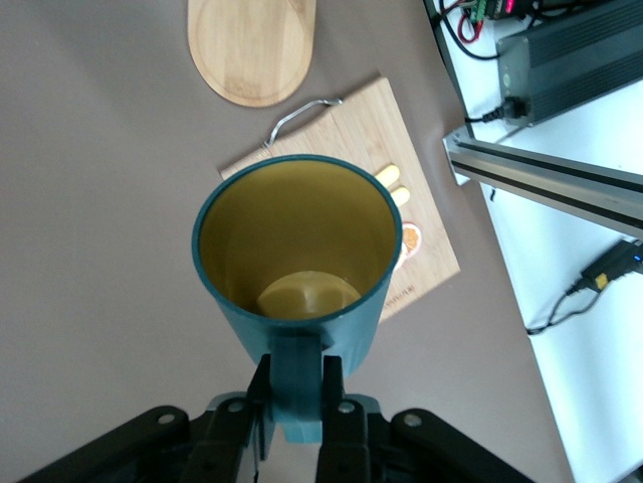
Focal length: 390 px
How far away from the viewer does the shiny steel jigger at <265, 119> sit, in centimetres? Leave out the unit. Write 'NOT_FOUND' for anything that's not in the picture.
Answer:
NOT_FOUND
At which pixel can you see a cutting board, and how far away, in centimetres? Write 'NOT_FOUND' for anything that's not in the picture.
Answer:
<373, 130>, 50.4 cm
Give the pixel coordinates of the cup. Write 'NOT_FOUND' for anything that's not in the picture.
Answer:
<296, 252>
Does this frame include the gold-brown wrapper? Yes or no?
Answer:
No.
